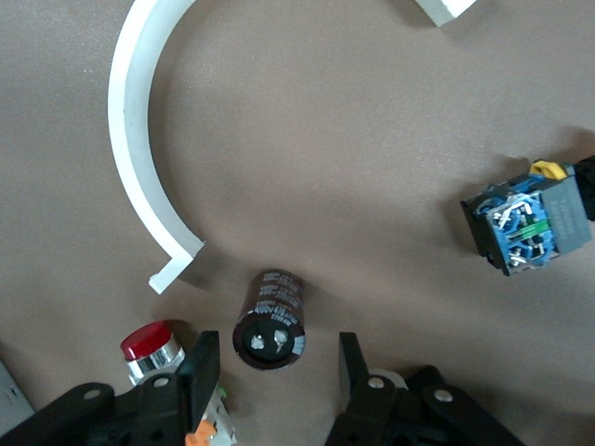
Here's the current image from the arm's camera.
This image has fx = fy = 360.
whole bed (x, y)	Can't see any whole bed
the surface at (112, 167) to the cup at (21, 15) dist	No cup in this image
camera-nearest of the surface at (182, 350) and the surface at (384, 416)	The surface at (384, 416)
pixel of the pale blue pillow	Not visible
